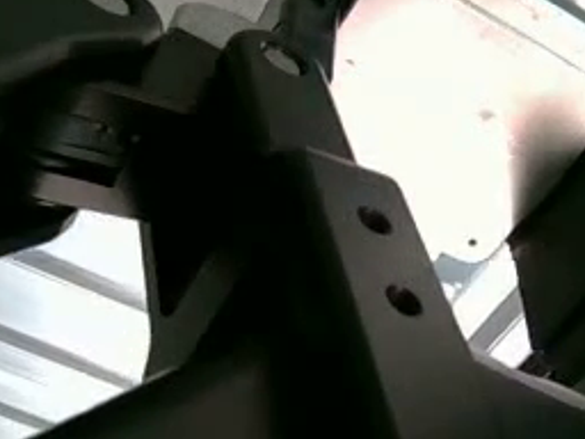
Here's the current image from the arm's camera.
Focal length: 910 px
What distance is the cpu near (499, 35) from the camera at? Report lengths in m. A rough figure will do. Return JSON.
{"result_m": 0.14}

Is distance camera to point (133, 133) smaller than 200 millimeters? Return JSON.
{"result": true}

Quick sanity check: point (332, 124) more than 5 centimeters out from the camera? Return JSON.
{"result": true}

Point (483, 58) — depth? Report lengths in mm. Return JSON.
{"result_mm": 142}

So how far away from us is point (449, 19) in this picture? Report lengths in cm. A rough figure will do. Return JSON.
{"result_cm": 14}

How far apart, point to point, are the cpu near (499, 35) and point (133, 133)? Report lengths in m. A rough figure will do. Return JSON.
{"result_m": 0.06}

